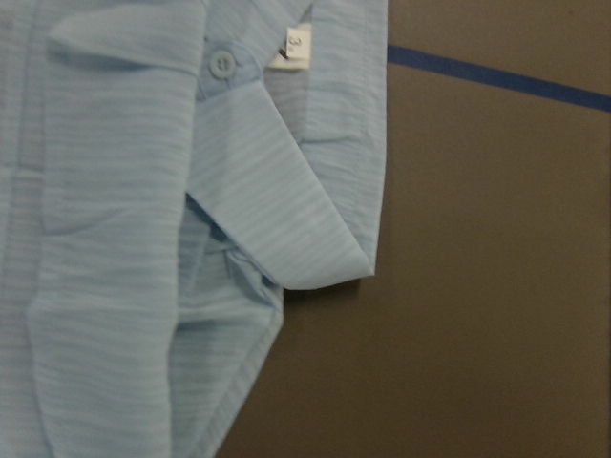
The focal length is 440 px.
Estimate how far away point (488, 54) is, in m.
0.241
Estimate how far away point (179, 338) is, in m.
0.190
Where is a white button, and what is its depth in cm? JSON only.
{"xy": [221, 61], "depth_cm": 20.7}
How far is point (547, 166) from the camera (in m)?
0.237
